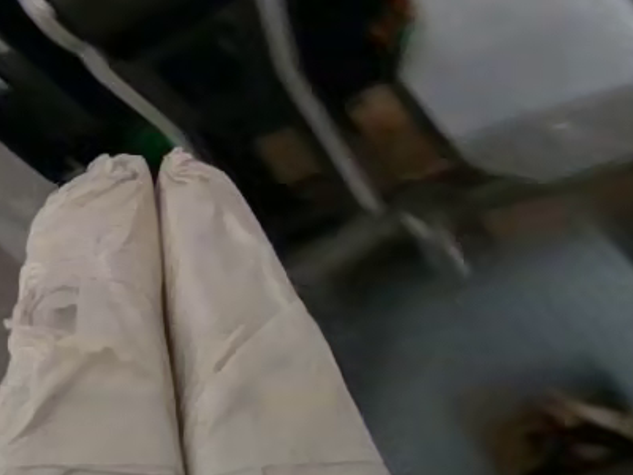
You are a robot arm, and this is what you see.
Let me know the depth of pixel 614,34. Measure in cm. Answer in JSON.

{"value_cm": 75.2}

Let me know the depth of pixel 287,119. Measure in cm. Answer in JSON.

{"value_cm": 81.7}

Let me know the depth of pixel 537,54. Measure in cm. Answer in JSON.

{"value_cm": 77.0}

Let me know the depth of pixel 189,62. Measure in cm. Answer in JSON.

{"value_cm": 76.8}

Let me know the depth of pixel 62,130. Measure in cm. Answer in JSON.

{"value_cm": 79.8}

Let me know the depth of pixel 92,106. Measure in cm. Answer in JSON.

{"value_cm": 78.7}

